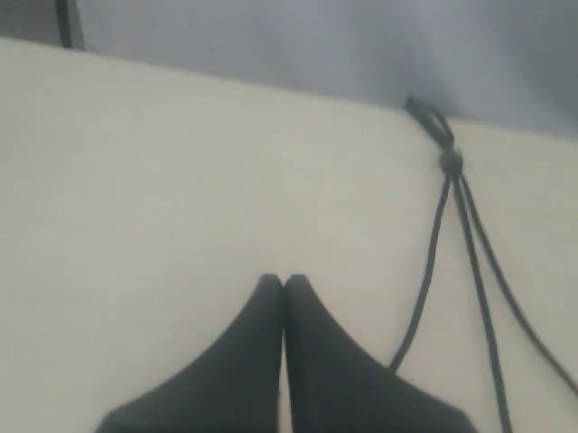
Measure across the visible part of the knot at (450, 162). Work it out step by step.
Real span ≈ 2.5 cm
Edge pixels: (439, 162), (462, 162)
Span in pixels = 462 − 439 = 23 px
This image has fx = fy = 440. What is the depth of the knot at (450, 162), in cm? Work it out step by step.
Depth = focal length × real span / span in pixels = 440 × 2.5 / 23 = 47.8 cm
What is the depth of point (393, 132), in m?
0.544
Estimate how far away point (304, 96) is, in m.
0.559
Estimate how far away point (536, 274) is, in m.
0.442
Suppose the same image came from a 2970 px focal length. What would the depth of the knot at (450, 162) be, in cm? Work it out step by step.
Depth = focal length × real span / span in pixels = 2970 × 2.5 / 23 = 322.8 cm
